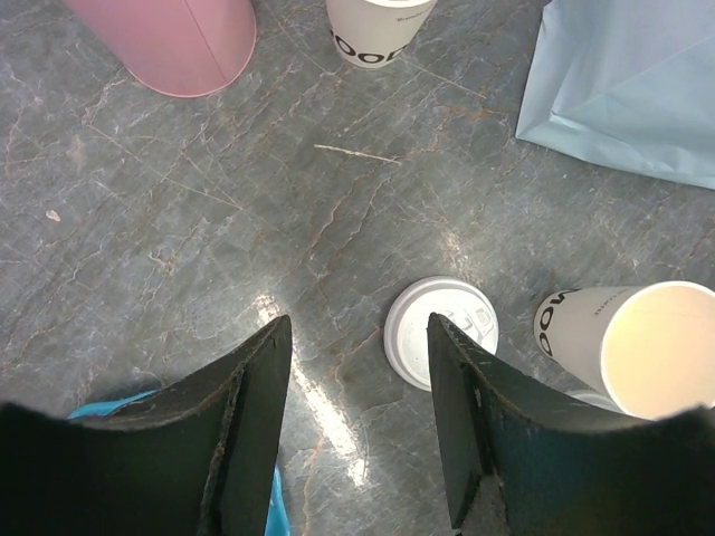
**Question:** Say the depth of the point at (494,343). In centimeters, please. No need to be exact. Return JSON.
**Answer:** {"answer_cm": 33}

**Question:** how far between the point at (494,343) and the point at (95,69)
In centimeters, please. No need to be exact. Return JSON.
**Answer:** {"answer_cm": 36}

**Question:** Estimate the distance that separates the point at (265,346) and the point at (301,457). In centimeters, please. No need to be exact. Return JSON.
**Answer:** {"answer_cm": 27}

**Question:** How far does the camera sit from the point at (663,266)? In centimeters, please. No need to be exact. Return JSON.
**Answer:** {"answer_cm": 37}

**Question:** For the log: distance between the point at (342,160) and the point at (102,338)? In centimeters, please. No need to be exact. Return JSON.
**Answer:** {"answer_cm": 23}

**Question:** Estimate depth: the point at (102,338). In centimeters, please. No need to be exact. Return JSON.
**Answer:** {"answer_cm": 33}

